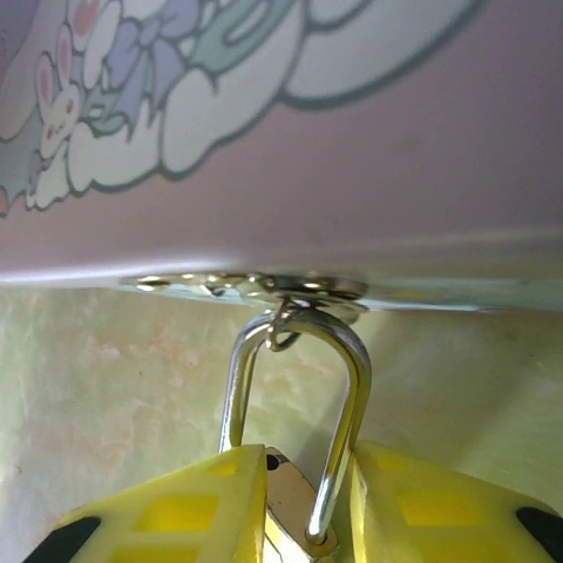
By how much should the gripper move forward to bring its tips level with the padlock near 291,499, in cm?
0.8cm

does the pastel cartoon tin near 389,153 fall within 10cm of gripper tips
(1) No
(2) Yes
(2)

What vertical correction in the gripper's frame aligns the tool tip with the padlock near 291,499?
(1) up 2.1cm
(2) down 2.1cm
(2)

